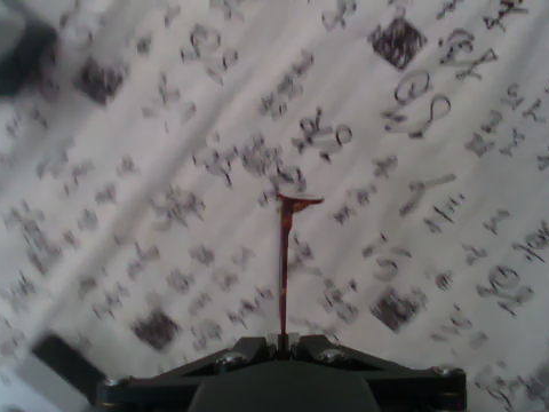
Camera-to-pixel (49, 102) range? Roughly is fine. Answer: Around 410 mm.
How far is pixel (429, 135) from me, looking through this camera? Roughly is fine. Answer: Around 390 mm.
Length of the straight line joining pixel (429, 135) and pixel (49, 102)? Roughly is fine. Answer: Around 295 mm.
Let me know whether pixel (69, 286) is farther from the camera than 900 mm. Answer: No.
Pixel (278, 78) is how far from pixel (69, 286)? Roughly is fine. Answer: Around 247 mm.
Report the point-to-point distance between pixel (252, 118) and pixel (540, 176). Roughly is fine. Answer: Around 225 mm.
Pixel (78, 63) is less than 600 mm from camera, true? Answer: Yes.
